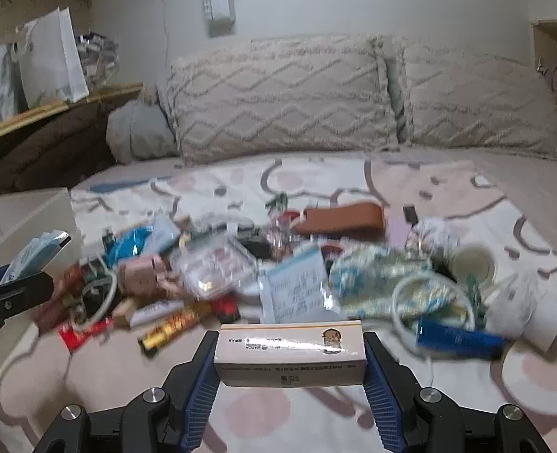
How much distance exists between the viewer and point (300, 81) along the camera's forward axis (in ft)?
2.543

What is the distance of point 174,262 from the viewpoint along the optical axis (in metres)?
0.285

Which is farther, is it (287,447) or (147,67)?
(147,67)

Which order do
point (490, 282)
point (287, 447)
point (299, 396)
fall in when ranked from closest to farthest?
point (287, 447)
point (299, 396)
point (490, 282)

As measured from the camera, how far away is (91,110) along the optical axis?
833 millimetres

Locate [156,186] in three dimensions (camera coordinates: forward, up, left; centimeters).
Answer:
(59.2, 9.0, 26.0)

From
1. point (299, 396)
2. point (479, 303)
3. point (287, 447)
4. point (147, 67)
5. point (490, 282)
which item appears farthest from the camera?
point (147, 67)

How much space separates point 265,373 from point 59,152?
3.092 feet

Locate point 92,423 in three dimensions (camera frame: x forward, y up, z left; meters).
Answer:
(0.057, -0.053, 0.054)

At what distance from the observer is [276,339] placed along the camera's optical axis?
0.339ft

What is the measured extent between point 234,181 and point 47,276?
1.387 ft

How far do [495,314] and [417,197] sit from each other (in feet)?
0.946

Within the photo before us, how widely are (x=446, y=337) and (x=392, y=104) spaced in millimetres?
799

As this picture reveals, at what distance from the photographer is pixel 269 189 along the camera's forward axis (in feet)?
1.662

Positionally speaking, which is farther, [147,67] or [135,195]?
[147,67]

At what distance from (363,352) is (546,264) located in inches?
11.98

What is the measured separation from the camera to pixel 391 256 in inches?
10.08

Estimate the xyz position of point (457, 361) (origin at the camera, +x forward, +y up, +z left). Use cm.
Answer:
(17.9, -10.0, -13.7)

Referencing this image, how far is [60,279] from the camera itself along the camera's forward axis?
0.968 ft

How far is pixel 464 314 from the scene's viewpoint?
212 mm

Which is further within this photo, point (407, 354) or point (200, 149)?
point (200, 149)

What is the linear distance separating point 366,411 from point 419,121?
0.816 metres

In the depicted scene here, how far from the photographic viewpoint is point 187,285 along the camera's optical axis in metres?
0.265
